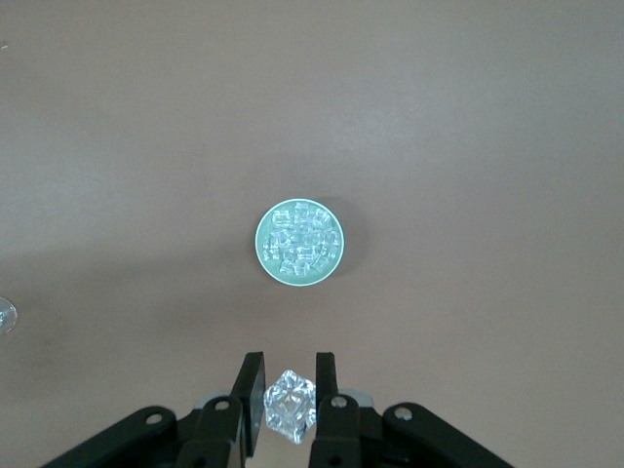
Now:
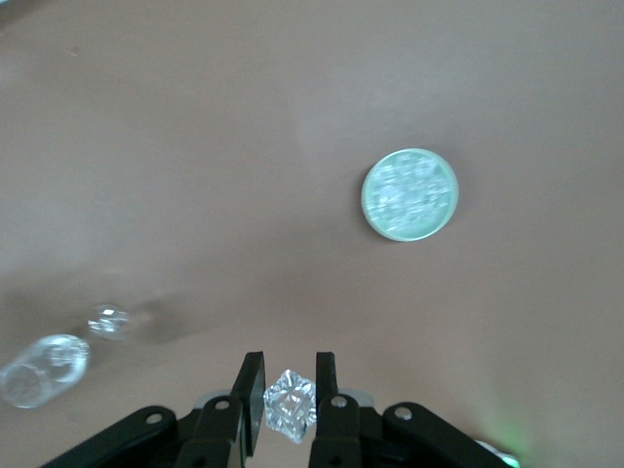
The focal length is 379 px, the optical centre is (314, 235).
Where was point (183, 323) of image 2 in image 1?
[73, 327]
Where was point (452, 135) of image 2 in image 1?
[355, 191]
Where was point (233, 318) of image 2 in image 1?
[123, 330]
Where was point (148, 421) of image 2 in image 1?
on the gripper
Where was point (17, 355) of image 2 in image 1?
out of view
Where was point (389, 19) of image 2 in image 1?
[309, 74]
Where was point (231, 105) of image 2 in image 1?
[149, 126]
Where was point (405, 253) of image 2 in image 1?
[296, 295]
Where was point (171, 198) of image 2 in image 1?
[78, 204]
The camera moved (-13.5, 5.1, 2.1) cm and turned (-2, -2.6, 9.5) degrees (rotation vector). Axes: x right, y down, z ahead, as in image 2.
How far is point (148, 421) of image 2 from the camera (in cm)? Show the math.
Match in image 1: it moves with the camera, so can't triangulate
Estimated depth: about 10.6 cm
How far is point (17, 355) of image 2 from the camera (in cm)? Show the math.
Match in image 1: out of view, so can't triangulate
Estimated depth: about 69.8 cm
